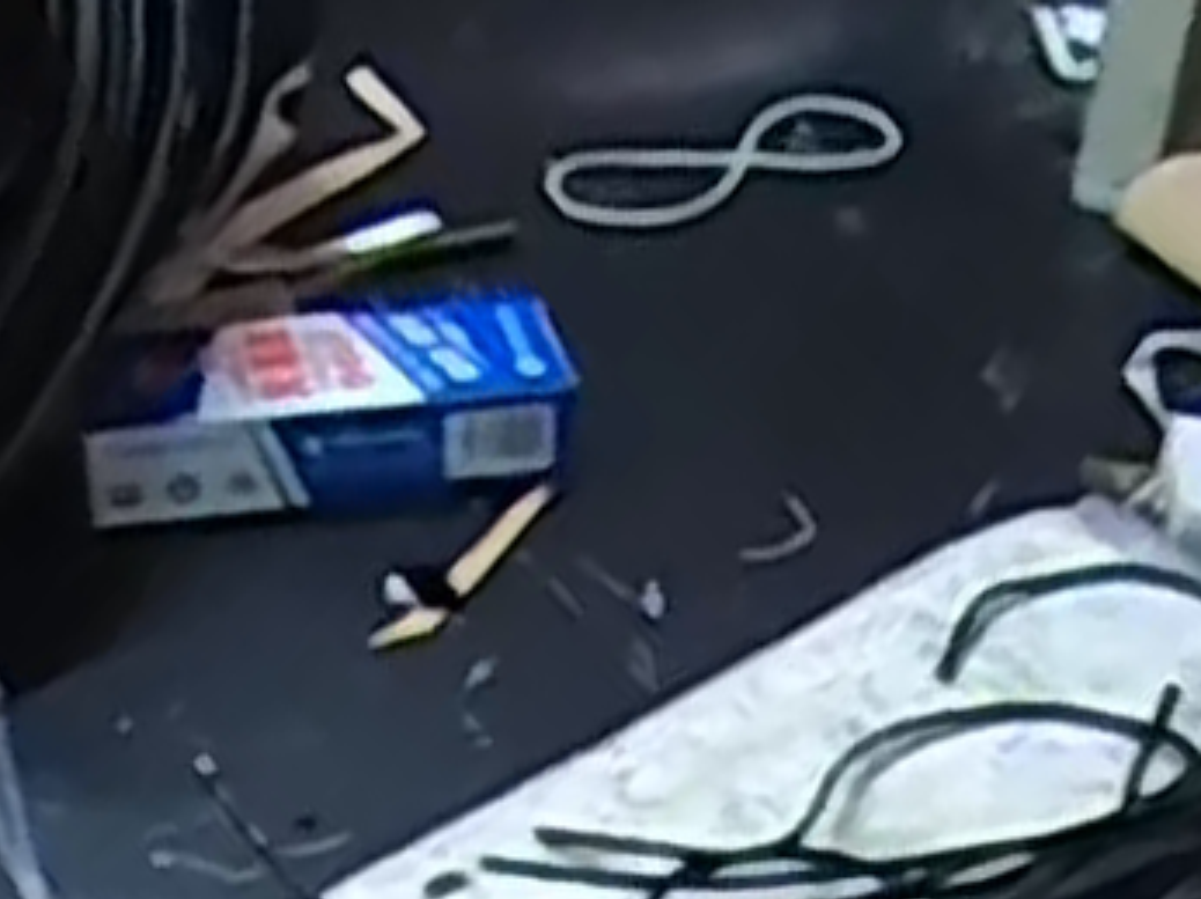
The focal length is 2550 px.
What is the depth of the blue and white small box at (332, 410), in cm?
54.0
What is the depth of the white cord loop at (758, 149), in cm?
66.0
